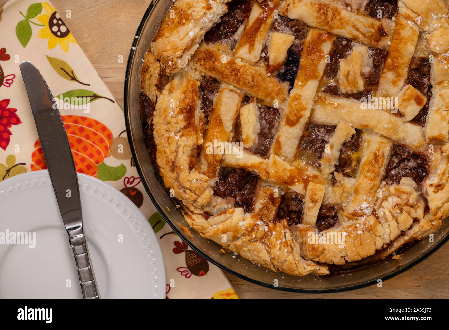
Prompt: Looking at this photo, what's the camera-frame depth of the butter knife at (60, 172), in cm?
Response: 32.0 centimetres

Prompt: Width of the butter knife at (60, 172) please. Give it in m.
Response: 0.018 metres

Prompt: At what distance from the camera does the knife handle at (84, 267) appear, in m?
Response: 0.321 metres

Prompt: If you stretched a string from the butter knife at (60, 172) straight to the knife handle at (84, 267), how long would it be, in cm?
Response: 6.7 centimetres

